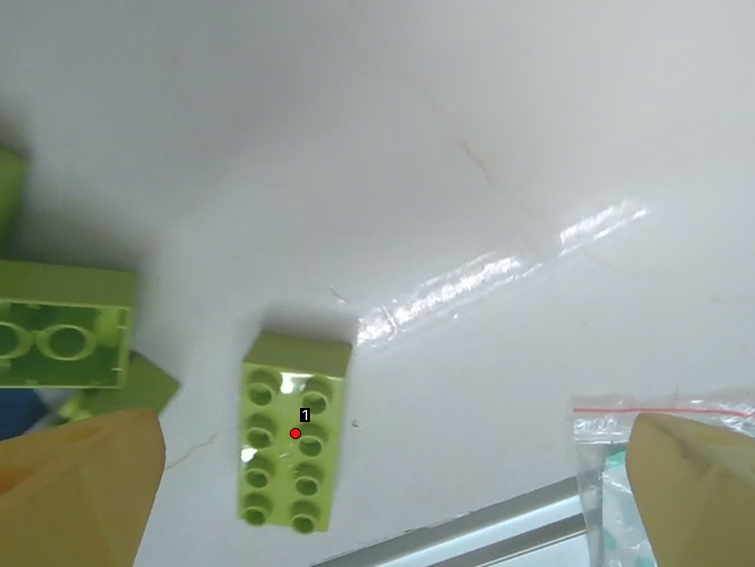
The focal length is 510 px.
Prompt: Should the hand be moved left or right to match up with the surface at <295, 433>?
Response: Left

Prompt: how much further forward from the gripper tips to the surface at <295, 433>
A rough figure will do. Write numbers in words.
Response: Five centimetres

